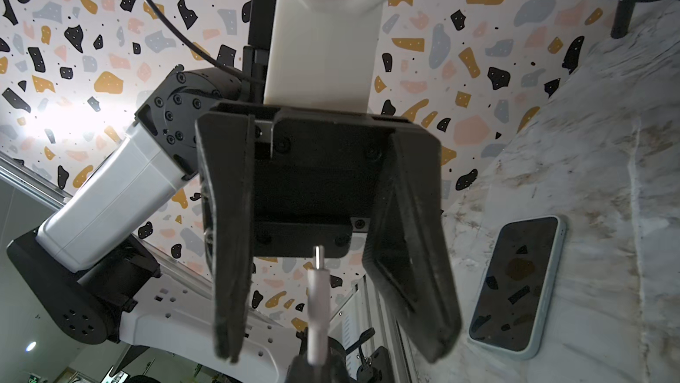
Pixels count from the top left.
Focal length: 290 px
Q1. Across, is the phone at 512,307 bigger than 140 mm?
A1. no

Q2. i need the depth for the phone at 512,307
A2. 30.3 cm

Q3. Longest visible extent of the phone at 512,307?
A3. 14.9 cm

